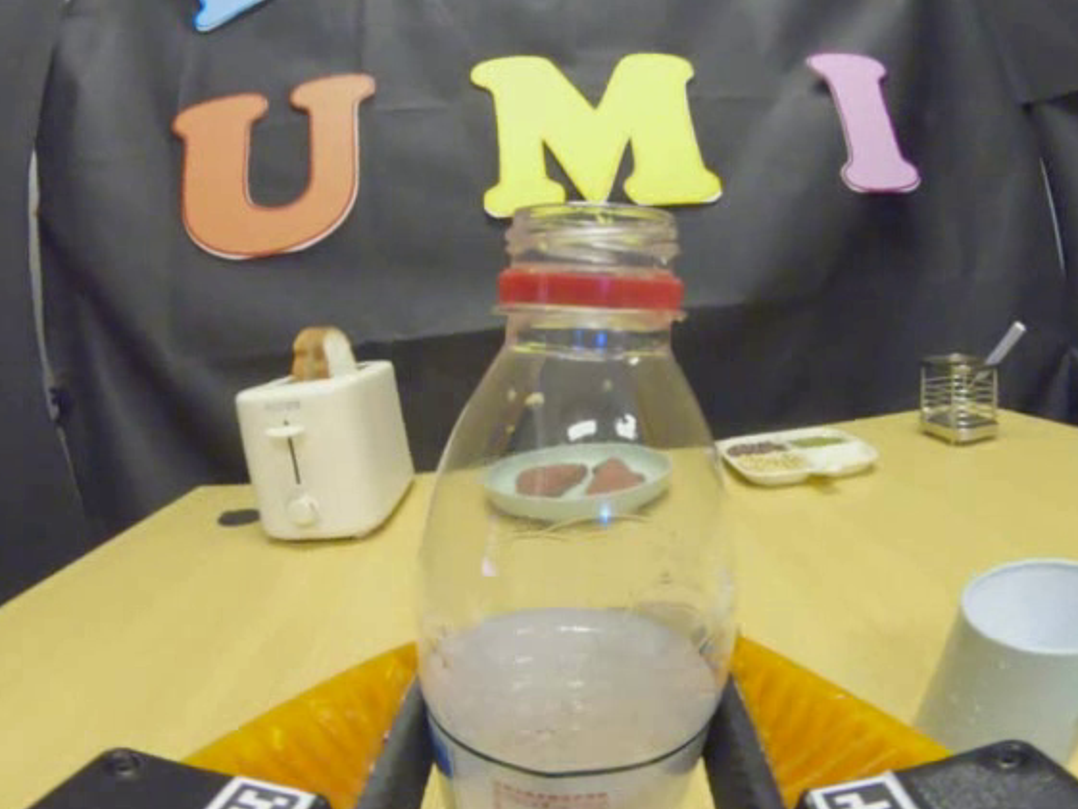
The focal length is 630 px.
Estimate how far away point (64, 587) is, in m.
0.404
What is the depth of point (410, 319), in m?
0.808
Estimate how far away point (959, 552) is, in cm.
35.0
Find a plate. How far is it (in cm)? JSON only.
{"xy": [550, 508], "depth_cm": 9.5}
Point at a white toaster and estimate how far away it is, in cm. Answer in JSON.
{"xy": [319, 427], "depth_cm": 52.8}
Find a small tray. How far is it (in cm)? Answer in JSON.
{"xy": [788, 456], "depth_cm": 63.1}
